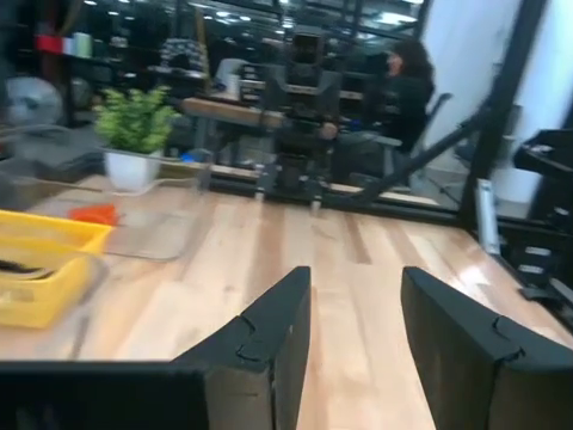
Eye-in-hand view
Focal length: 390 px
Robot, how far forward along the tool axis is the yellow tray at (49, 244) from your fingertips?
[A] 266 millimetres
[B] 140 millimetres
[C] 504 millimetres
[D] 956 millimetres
A
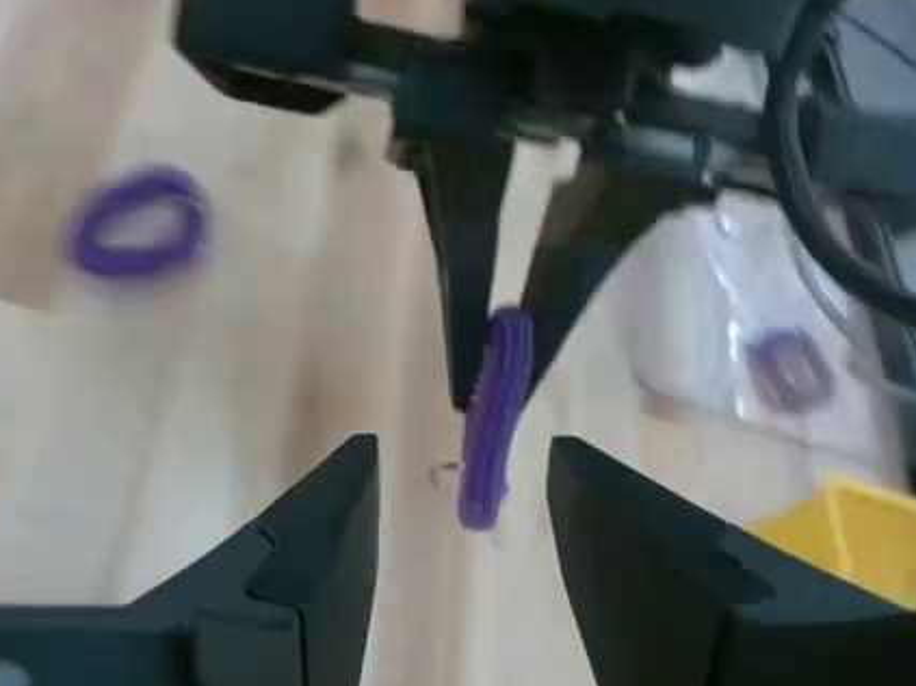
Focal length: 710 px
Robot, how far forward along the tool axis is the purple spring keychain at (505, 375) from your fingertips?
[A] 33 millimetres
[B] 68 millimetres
B
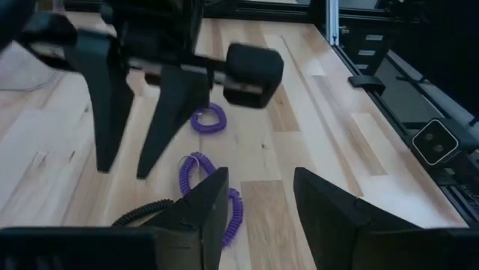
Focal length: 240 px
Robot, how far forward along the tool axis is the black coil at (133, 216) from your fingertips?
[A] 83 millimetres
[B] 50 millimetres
A
